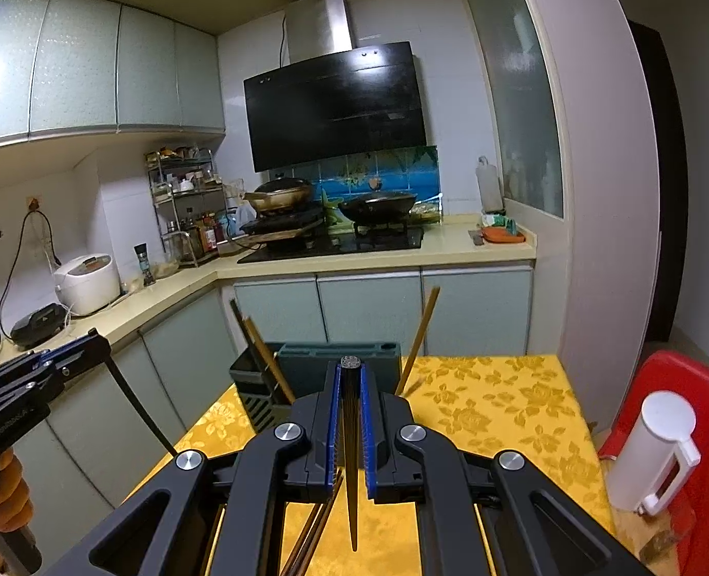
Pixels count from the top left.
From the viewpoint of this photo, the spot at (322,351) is 38.3 cm away.
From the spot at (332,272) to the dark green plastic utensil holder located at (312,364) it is 72.6 cm.
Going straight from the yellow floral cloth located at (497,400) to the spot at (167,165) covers 156.8 cm.
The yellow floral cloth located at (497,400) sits 46.2 cm from the camera.
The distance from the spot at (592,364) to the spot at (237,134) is 191.3 cm.
